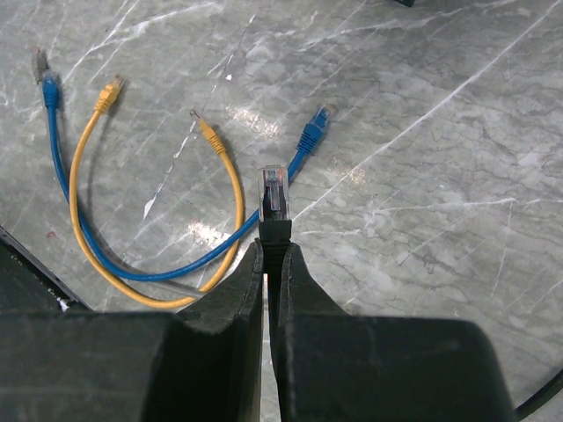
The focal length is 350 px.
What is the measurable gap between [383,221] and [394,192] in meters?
0.023

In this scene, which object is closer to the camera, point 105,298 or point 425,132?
point 425,132

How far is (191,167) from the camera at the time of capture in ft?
1.024

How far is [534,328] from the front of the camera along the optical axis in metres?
0.222

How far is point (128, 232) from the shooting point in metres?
0.326

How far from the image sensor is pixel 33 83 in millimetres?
387

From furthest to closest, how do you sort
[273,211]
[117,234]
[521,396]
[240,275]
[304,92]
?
[117,234] → [304,92] → [521,396] → [273,211] → [240,275]

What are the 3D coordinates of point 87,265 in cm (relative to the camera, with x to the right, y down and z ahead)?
(-19.7, 5.6, 33.7)

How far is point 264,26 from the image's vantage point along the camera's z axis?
304mm

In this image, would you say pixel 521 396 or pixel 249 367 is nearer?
pixel 249 367

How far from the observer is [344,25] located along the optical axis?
0.925ft

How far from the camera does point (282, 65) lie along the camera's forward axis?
295 millimetres

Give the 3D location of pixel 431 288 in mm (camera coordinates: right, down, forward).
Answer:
(101, 56, 243)

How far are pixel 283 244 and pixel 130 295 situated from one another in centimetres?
23.3

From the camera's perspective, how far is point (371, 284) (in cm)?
25.5

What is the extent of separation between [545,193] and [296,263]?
20.4 centimetres

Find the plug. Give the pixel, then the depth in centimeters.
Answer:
(274,198), 14.0 centimeters

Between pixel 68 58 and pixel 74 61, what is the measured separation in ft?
0.036
